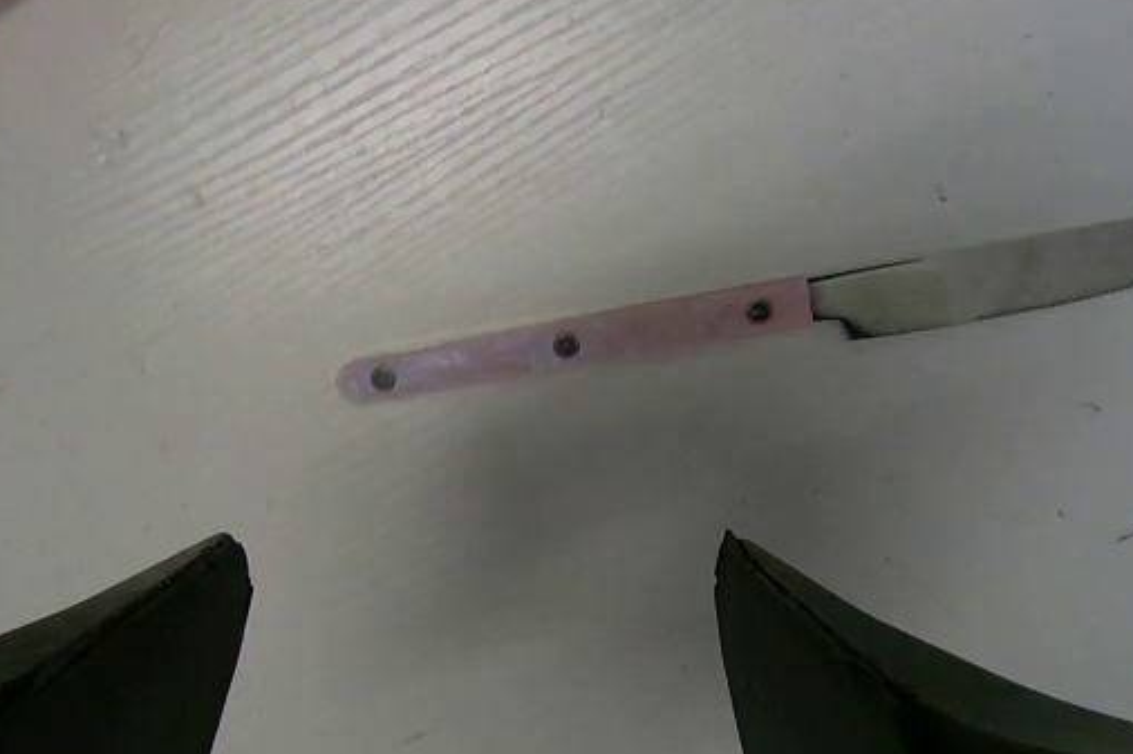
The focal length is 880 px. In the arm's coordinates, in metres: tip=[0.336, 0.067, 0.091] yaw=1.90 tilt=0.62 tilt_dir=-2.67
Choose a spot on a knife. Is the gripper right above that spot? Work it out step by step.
Knife: pixel (952, 287)
Spot straight below the gripper: (523, 443)
Offset right in the image ≈ 0.102 m
Offset up in the image ≈ 0.041 m
Image right, in the arm's axes = (cos(yaw), sin(yaw)) = (cos(1.90), sin(1.90)) = (-0.323, 0.946)
Image up, in the arm's axes = (-sin(yaw), cos(yaw)) = (-0.946, -0.323)
Move = offset right × image right + offset up × image up = 0.102 × (-0.323, 0.946) + 0.041 × (-0.946, -0.323) = (-0.072, 0.083) m
Target = tip + move = (0.336, 0.067) + (-0.072, 0.083) = (0.264, 0.150) m
Length of the move = √((-0.072)² + 0.083²) = 0.110 m
Lined up (within 0.02 m)? 0.110 ≥ 0.02, so no
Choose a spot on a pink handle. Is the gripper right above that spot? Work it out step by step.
Pink handle: pixel (757, 309)
Spot straight below the gripper: (523, 443)
Offset right in the image ≈ 0.057 m
Offset up in the image ≈ 0.036 m
Image right, in the arm's axes = (cos(yaw), sin(yaw)) = (cos(1.90), sin(1.90)) = (-0.323, 0.946)
Image up, in the arm's axes = (-sin(yaw), cos(yaw)) = (-0.946, -0.323)
Move = offset right × image right + offset up × image up = 0.057 × (-0.323, 0.946) + 0.036 × (-0.946, -0.323) = (-0.052, 0.042) m
Target = tip + move = (0.336, 0.067) + (-0.052, 0.042) = (0.284, 0.109) m
Length of the move = √((-0.052)² + 0.042²) = 0.067 m
Lined up (within 0.02 m)? 0.067 ≥ 0.02, so no
